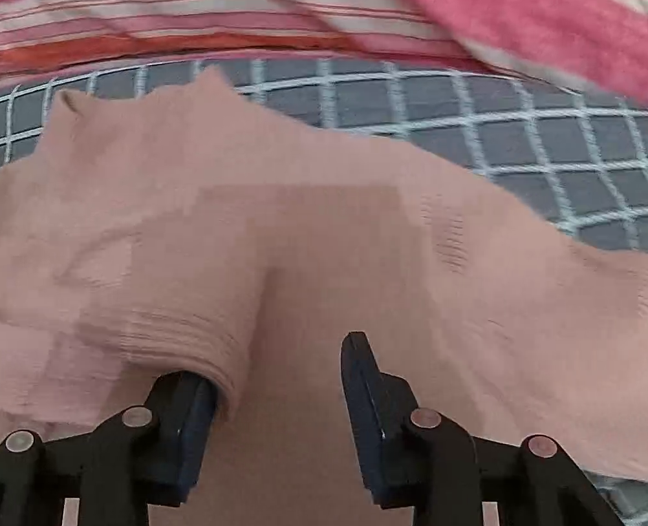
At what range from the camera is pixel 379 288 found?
0.165 m

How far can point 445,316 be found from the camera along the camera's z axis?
0.507 feet

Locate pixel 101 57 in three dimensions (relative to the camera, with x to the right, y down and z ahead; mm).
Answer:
(-195, -183, 280)

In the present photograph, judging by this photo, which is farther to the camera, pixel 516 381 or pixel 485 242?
pixel 485 242

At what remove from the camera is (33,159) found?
0.724 feet

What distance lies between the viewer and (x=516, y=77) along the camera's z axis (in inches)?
9.32

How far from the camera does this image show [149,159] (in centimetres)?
20.8

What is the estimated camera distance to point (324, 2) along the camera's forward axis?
235 millimetres

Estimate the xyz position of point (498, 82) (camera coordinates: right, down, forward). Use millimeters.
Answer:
(117, -115, 224)

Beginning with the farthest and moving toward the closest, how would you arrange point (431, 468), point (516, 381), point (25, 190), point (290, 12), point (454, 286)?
point (290, 12), point (25, 190), point (454, 286), point (516, 381), point (431, 468)

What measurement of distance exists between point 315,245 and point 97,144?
0.160 meters

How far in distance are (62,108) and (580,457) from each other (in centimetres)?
34.1

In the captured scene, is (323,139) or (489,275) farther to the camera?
(323,139)

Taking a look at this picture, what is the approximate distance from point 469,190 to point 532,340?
0.085 meters

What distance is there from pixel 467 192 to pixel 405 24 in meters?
0.136

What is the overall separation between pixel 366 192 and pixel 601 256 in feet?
0.411

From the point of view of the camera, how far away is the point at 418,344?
149 mm

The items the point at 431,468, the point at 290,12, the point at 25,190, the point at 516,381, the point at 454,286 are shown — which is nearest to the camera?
the point at 431,468

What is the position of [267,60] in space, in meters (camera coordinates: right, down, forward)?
(-0.035, -0.132, 0.234)

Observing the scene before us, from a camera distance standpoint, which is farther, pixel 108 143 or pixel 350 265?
pixel 108 143

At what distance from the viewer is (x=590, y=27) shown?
20.1 cm

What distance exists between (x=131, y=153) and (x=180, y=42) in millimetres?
126

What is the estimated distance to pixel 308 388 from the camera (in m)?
0.141
